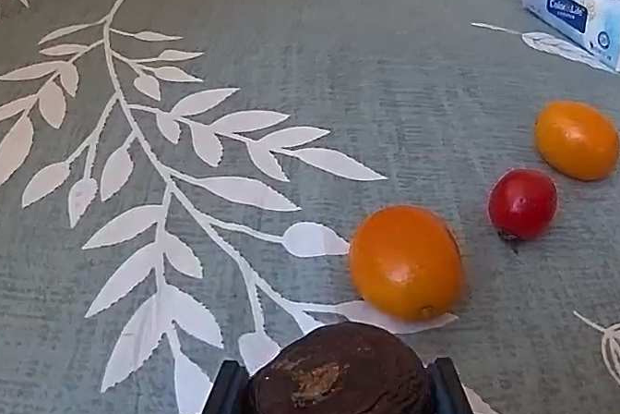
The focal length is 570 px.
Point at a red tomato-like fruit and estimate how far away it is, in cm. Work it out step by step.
Pixel: (524, 198)
Opposite edges: (522, 169), (522, 239)
Apparent span = 239 - 169 = 70 px
Physical span ≈ 2.8 cm
Depth = focal length * physical span / apparent span = 570 * 2.8 / 70 = 22.8 cm
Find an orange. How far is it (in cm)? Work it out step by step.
Pixel: (406, 268)
Opposite edges: (405, 205), (405, 320)
Apparent span = 320 - 205 = 115 px
Physical span ≈ 3.9 cm
Depth = focal length * physical span / apparent span = 570 * 3.9 / 115 = 19.3 cm
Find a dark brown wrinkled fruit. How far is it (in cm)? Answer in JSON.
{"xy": [339, 410], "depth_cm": 10.2}
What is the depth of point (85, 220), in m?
0.217
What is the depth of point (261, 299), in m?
0.197
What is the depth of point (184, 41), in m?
0.336
